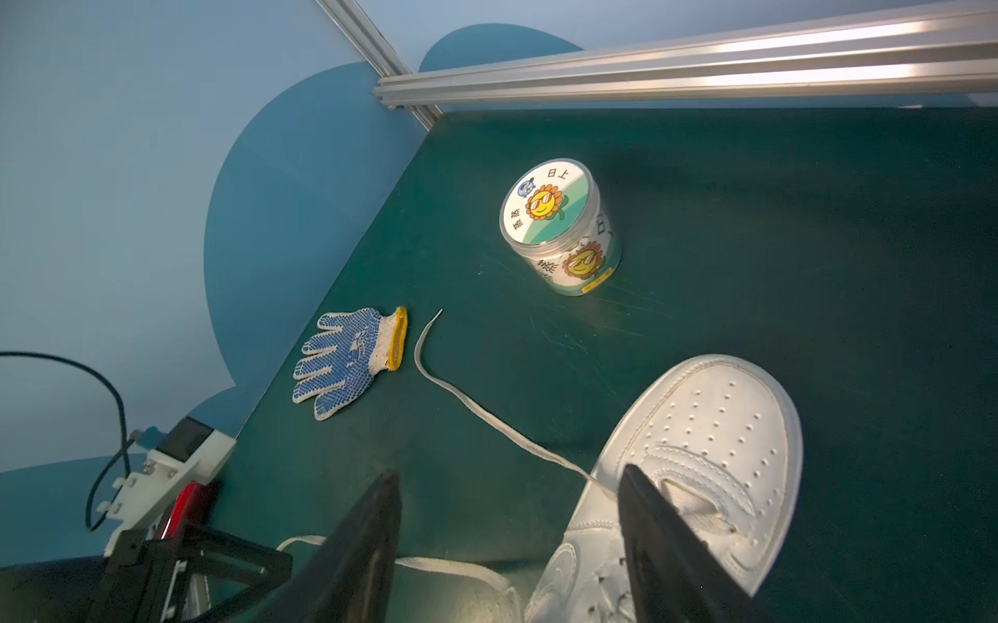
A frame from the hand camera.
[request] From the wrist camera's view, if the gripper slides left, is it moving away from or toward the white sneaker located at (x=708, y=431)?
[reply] away from
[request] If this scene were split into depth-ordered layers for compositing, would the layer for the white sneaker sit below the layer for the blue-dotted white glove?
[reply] no
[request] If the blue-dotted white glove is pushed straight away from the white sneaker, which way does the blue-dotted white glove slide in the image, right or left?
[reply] left
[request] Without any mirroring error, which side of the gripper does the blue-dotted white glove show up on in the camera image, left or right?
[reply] left
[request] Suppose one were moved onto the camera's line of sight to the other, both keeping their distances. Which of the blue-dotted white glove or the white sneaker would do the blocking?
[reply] the white sneaker
